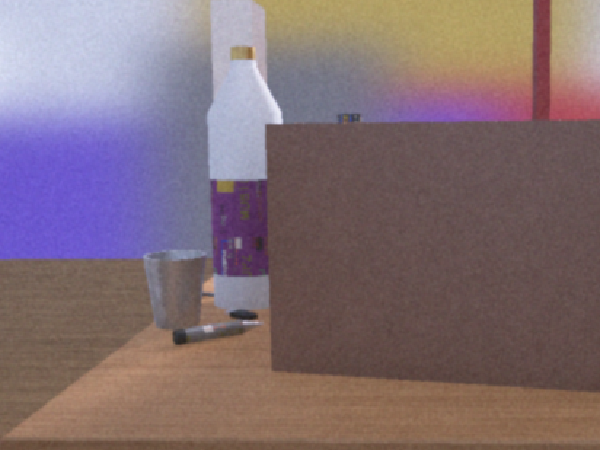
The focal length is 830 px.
**Question:** Distance from the bottle located at (241,184) to the marker located at (211,331)? No need to be exact.
**Answer:** 20 cm

**Question:** Could you tell me how far apart pixel (207,308) and the cup located at (175,287) really are? No need to be exact.
**Answer:** 12 cm

**Question:** Estimate the distance from the camera to pixel (450,337). No need to be exact.
**Answer:** 69 cm

